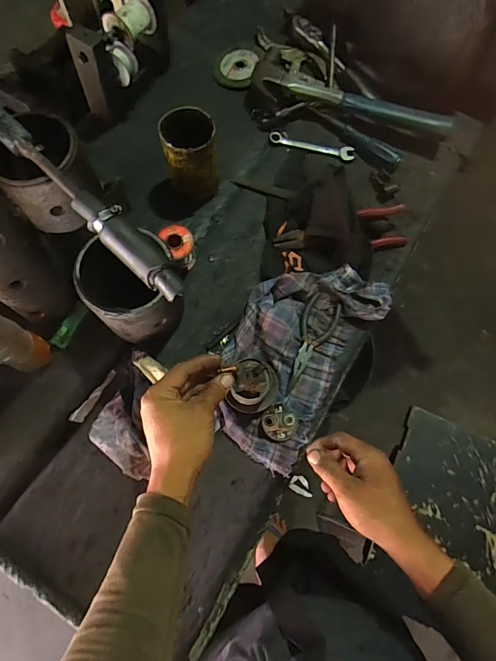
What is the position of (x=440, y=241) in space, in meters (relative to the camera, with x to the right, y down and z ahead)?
(0.789, -0.364, 1.604)

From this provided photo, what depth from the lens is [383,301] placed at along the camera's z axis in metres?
0.576

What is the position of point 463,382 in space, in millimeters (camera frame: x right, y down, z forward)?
(856, 207, 1559)

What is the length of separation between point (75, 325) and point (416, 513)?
0.740 meters

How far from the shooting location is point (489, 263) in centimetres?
158.6

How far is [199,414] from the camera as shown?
1.313 feet

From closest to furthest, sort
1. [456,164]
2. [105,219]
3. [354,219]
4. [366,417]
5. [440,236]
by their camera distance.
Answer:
[105,219]
[354,219]
[456,164]
[366,417]
[440,236]

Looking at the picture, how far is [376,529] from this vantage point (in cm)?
38.9

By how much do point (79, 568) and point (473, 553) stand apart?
0.739 metres

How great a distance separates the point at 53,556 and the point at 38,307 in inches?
11.88

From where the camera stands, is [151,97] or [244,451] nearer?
[244,451]

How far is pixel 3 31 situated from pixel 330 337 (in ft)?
8.252

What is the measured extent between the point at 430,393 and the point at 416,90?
105.2 centimetres

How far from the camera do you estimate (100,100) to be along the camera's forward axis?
24.07 inches

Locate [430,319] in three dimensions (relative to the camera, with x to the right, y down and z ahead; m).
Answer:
(0.771, -0.046, 1.653)

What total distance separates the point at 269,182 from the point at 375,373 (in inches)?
40.04

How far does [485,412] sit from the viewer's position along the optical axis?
4.923 ft

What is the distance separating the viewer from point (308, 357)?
0.552 metres

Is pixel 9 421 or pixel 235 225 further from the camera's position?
pixel 235 225

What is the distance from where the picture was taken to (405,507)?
1.289 ft

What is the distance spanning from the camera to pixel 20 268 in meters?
0.424

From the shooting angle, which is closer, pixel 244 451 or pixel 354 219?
pixel 244 451

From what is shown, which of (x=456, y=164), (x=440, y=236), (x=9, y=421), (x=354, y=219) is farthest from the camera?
(x=440, y=236)
